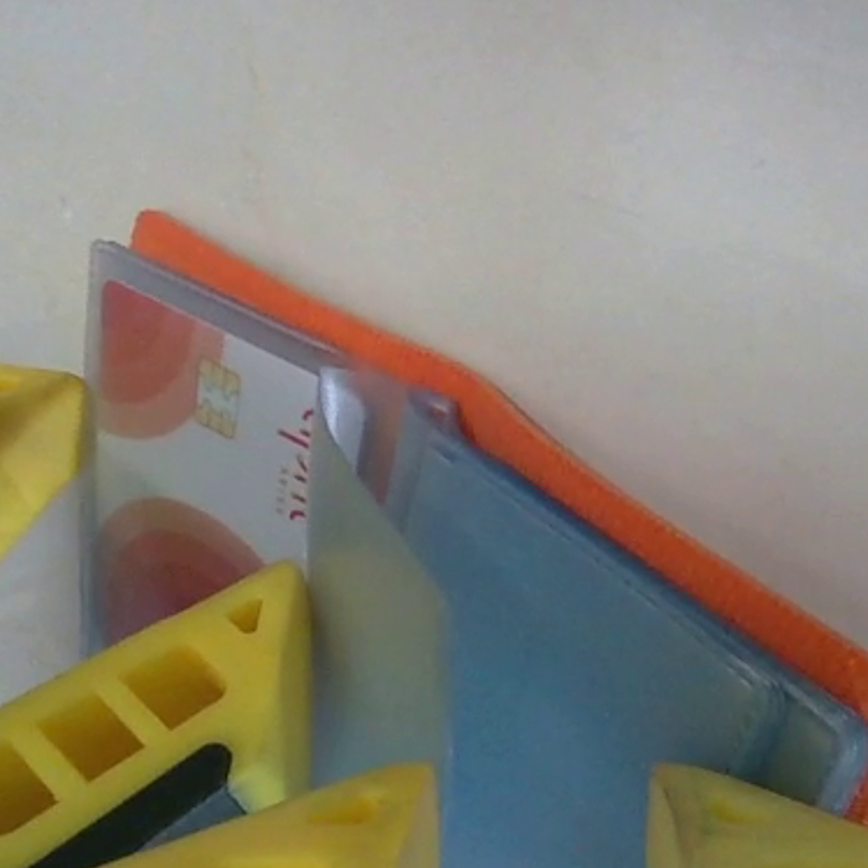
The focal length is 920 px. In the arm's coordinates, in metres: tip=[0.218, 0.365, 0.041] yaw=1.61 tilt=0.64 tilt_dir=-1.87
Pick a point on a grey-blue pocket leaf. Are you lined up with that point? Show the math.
Grey-blue pocket leaf: pixel (534, 667)
Where the gripper would land if lowered vertically: (625, 736)
Offset right in the picture: about -0.013 m
Offset up in the picture: about 0.005 m
Picture right, in the arm's axes = (cos(yaw), sin(yaw)) = (cos(1.61), sin(1.61)) = (-0.039, 0.999)
Picture up, in the arm's axes = (-sin(yaw), cos(yaw)) = (-0.999, -0.039)
Move = offset right * picture right + offset up * picture up = -0.013 * (-0.039, 0.999) + 0.005 * (-0.999, -0.039) = (-0.004, -0.013) m
New position = tip + move = (0.218, 0.365) + (-0.004, -0.013) = (0.214, 0.352) m
Length of the move = sqrt((-0.004)^2 + (-0.013)^2) = 0.014 m
Lined up (within 0.02 m)? 0.014 < 0.02, so yes
